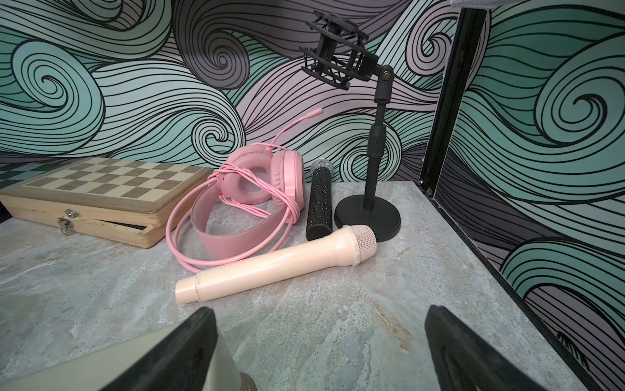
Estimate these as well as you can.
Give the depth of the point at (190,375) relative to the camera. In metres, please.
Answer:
That's 0.081 m.
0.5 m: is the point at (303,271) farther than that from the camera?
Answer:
Nope.
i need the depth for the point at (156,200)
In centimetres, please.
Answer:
Estimated at 31.9 cm.
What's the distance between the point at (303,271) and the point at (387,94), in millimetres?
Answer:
About 231 mm apart.
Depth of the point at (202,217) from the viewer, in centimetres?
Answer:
34.2 cm from the camera.
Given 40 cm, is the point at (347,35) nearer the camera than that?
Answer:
Yep.
